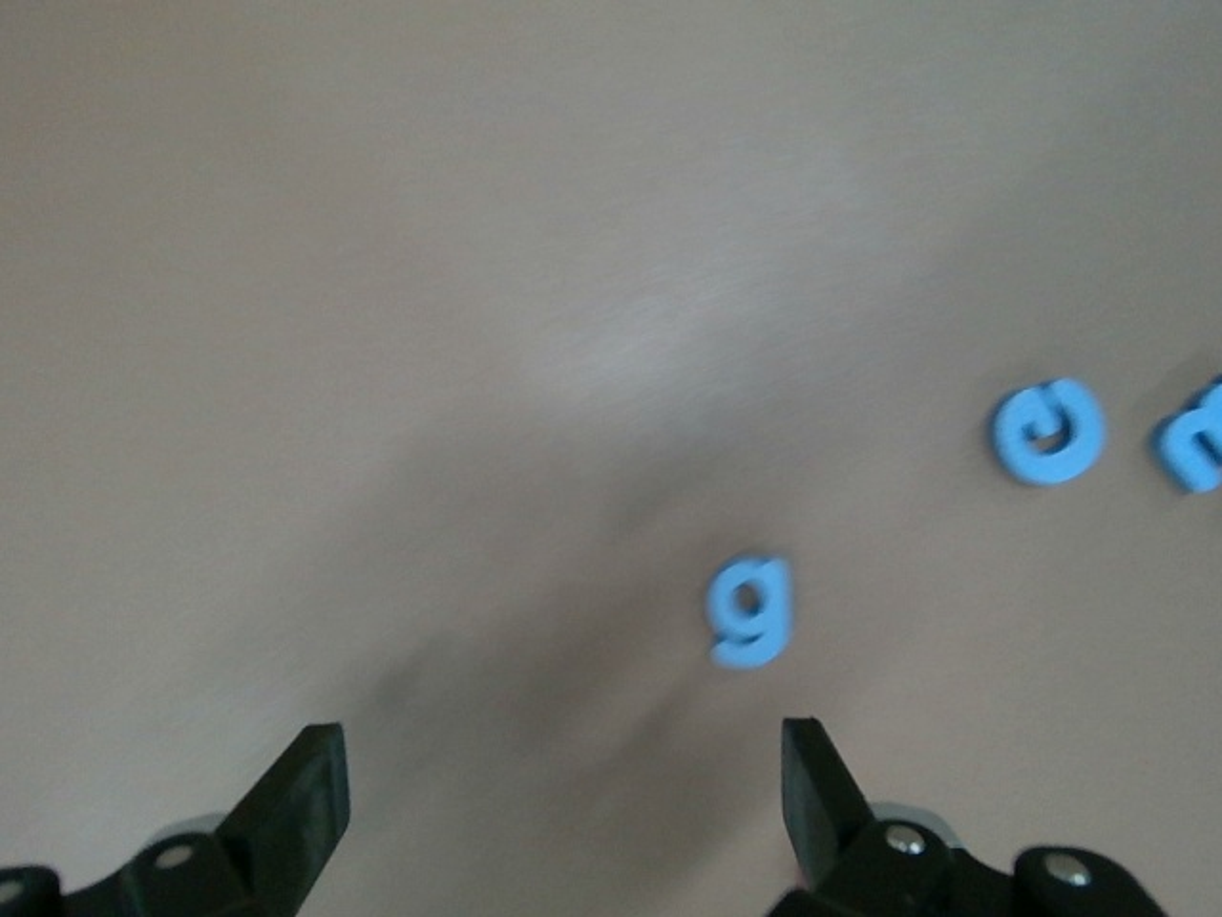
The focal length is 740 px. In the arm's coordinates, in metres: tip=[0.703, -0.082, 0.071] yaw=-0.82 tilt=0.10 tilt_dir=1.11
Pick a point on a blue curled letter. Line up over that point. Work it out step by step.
Blue curled letter: pixel (1190, 438)
Where the gripper would land: (588, 642)
Gap right in the picture: about 0.189 m
Gap up in the picture: about 0.063 m
Picture right, in the arm's axes = (cos(yaw), sin(yaw)) = (cos(-0.82), sin(-0.82)) = (0.682, -0.731)
Picture up, in the arm's axes = (-sin(yaw), cos(yaw)) = (0.731, 0.682)
Move = gap right * picture right + gap up * picture up = 0.189 * (0.682, -0.731) + 0.063 * (0.731, 0.682) = (0.175, -0.095) m
New position = tip + move = (0.703, -0.082) + (0.175, -0.095) = (0.878, -0.177) m
Length of the move = sqrt(0.175^2 + (-0.095)^2) = 0.199 m
Lined up already (within 0.02 m)? 0.199 >= 0.02, so no
